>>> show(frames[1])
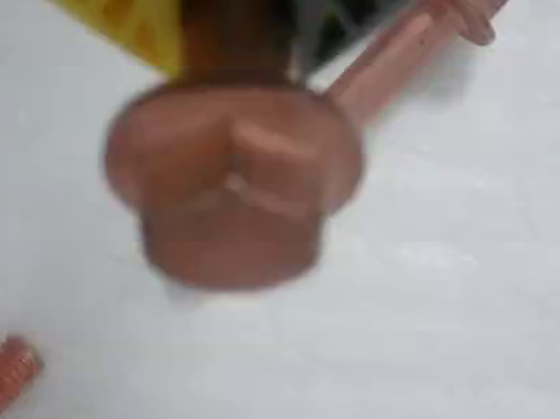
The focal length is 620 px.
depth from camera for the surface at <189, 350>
~23.9 centimeters
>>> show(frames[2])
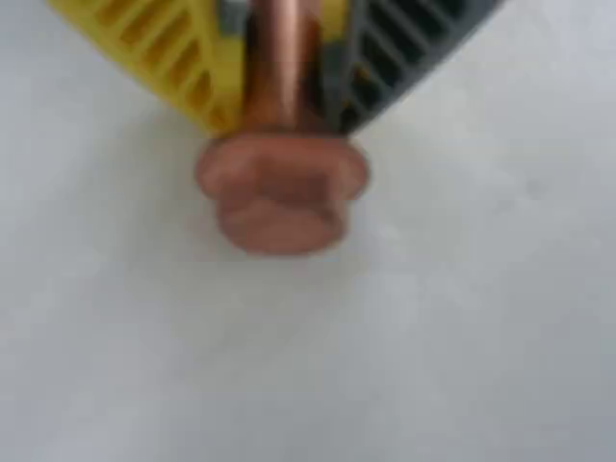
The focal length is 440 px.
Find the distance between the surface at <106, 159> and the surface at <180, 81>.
~5.0 centimeters
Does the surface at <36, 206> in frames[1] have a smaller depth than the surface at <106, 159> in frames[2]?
no
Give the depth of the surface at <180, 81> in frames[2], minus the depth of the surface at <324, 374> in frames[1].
-15.5 centimeters
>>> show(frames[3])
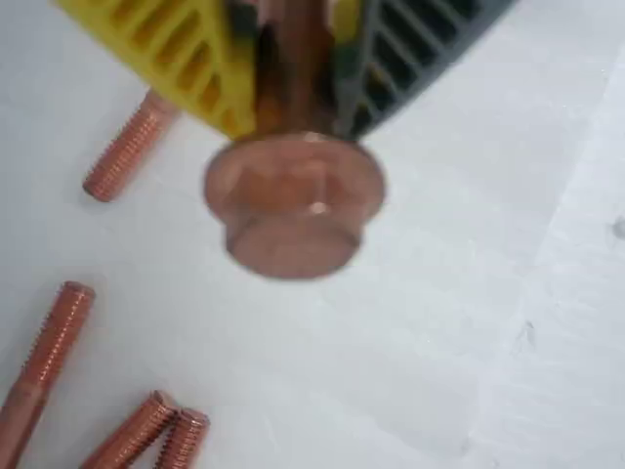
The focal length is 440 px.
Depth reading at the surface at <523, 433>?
~23.2 centimeters
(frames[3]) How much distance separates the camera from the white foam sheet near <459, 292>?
~23.5 centimeters
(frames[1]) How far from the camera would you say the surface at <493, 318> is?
~23.4 centimeters
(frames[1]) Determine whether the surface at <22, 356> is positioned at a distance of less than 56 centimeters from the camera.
yes
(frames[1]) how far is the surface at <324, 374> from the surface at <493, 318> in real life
~6.5 centimeters
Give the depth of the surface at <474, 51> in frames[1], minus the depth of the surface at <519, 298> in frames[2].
11.5 centimeters
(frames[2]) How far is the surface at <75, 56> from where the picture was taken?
~11.4 centimeters
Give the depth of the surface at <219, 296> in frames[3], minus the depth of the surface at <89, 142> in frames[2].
11.5 centimeters
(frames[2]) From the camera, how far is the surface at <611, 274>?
~11.2 centimeters
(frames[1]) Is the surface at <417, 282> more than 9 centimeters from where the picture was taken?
yes
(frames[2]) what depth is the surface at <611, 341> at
~11.7 centimeters
